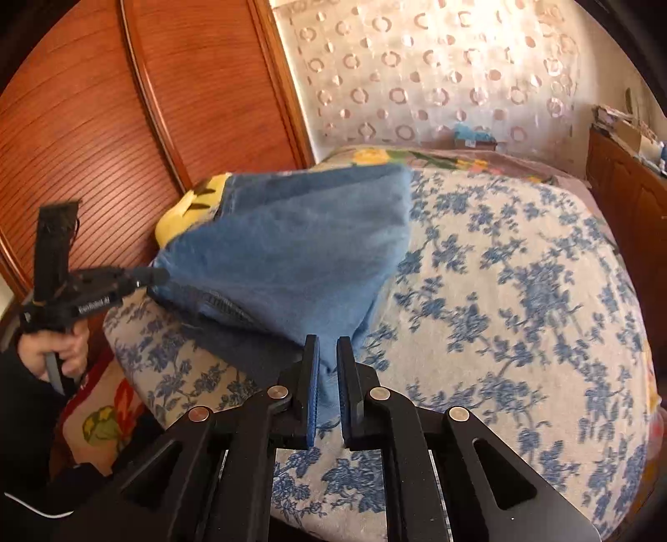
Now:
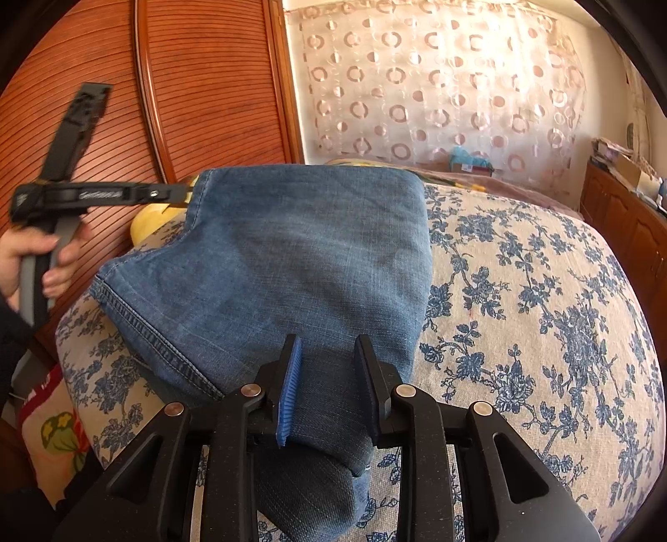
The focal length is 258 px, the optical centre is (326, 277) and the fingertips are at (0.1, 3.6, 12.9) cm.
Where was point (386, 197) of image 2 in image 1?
[375, 190]
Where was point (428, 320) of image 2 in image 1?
[402, 276]
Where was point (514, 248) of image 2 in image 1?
[485, 217]
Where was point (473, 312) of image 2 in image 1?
[439, 268]
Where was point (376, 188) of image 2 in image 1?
[368, 184]
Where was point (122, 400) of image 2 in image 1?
[174, 359]
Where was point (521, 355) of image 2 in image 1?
[479, 299]
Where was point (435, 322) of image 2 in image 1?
[407, 277]
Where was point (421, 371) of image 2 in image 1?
[394, 312]
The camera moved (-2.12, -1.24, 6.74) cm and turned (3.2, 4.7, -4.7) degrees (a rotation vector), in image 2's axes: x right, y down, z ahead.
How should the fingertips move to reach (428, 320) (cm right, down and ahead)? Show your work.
In image 1: (402, 276)
Lens distortion: too large to triangulate
Estimated depth ~ 16.8 cm
Right of the camera ~ 7.2 cm
Down from the camera ~ 3.1 cm
From the fingertips = (right, down, depth) - fingertips = (7.2, 3.1, 16.8) - (0.1, 3.6, 12.9) = (7.1, -0.5, 3.9) cm
Between the fingers? no
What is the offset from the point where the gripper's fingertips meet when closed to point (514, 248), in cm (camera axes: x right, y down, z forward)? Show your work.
In image 1: (485, 217)
Lens distortion: too large to triangulate
Estimated depth ~ 21.7 cm
Right of the camera ~ 19.9 cm
Down from the camera ~ -3.0 cm
From the fingertips = (right, down, depth) - fingertips = (19.9, -3.0, 21.7) - (0.1, 3.6, 12.9) = (19.8, -6.6, 8.8) cm
Between the fingers? no
